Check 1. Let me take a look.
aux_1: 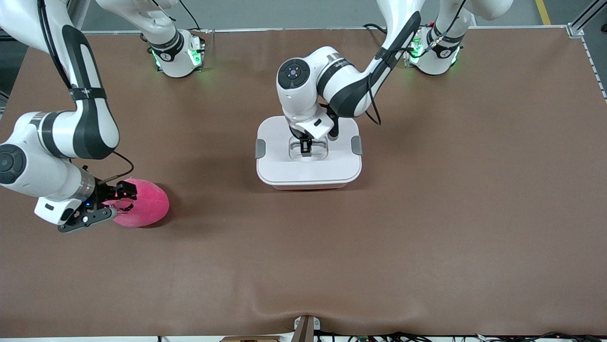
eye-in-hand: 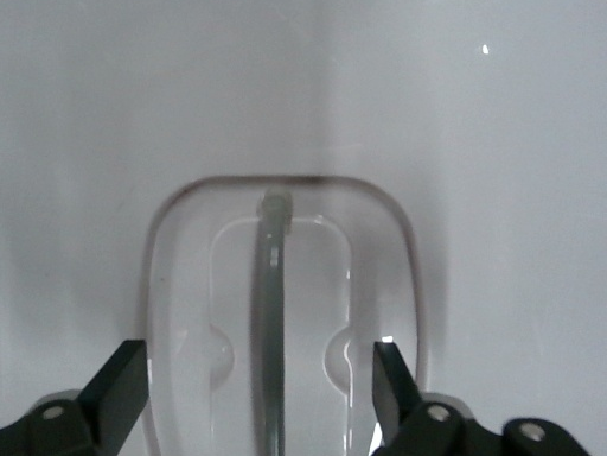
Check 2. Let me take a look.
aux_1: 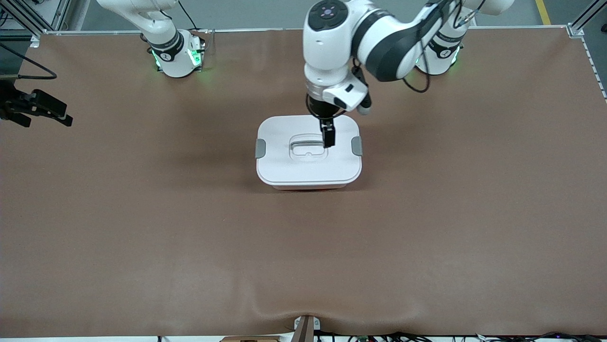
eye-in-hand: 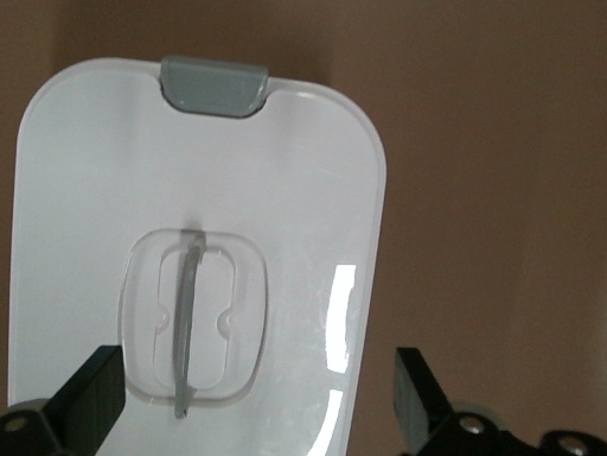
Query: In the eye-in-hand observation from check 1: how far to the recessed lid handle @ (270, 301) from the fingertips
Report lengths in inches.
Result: 1.2 inches.
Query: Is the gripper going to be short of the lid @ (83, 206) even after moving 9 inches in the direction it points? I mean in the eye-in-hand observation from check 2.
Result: No.
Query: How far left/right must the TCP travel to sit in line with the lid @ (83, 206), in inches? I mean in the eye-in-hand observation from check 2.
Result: Left by 4.6 inches.
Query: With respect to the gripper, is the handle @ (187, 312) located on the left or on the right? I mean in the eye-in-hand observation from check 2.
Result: Left.
